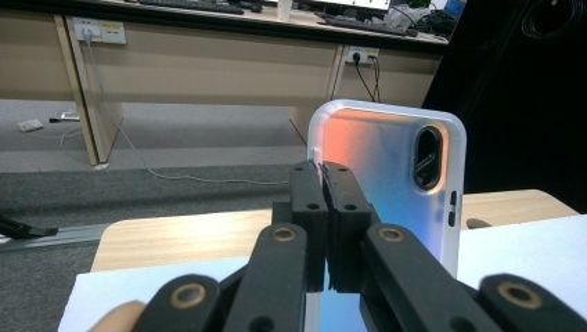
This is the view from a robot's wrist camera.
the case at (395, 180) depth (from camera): 151 millimeters.
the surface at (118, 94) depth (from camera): 1315 millimeters.
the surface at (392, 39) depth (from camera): 1413 millimeters.
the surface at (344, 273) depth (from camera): 80 millimeters.
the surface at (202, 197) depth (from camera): 1368 millimeters.
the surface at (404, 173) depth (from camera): 150 millimeters.
